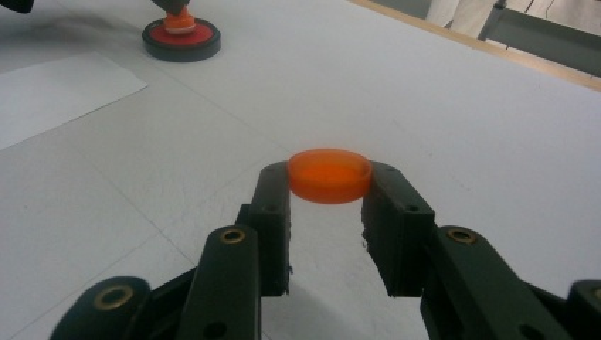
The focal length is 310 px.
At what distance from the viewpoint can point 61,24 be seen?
29.2cm

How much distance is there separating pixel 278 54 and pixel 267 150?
0.137 metres

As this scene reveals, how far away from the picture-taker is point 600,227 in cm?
18.8

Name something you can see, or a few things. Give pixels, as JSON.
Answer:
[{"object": "shallow orange plastic cap", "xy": [329, 173]}]

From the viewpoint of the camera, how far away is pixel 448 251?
64 mm

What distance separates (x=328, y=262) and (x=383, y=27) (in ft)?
1.073

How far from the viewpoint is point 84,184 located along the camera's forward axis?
0.170 metres

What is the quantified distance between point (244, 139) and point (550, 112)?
278mm

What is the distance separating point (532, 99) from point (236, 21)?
31.3cm

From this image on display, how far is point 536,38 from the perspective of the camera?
1.201 metres

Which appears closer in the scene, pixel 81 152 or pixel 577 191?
pixel 81 152

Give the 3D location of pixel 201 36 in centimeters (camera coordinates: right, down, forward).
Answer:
(-9.0, -12.4, 28.2)

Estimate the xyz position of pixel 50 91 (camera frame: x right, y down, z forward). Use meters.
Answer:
(-0.180, -0.057, 0.221)

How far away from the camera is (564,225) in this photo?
0.186 metres

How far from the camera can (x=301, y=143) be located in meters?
0.213

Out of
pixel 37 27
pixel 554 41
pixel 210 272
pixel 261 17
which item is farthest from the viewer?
pixel 554 41

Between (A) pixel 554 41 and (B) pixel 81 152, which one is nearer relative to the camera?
(B) pixel 81 152

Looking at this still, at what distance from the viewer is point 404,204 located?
76 millimetres
